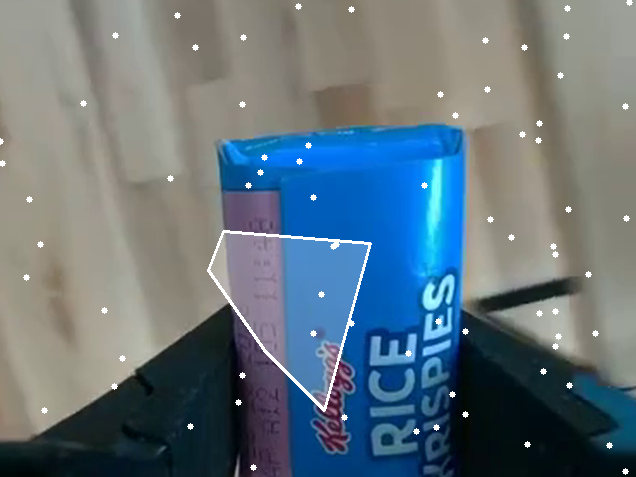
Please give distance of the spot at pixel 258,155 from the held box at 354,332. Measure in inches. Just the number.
1.1
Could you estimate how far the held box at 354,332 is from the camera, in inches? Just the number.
3.0
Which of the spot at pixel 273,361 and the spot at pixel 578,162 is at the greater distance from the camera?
spot at pixel 578,162
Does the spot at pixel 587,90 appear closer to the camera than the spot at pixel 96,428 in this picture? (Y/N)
N
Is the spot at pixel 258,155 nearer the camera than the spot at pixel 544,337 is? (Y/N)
Y
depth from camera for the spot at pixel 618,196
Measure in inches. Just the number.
8.5
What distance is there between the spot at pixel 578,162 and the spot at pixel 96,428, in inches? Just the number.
7.9
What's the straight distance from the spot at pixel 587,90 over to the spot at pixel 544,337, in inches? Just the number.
8.2
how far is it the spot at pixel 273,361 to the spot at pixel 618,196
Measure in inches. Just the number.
7.3
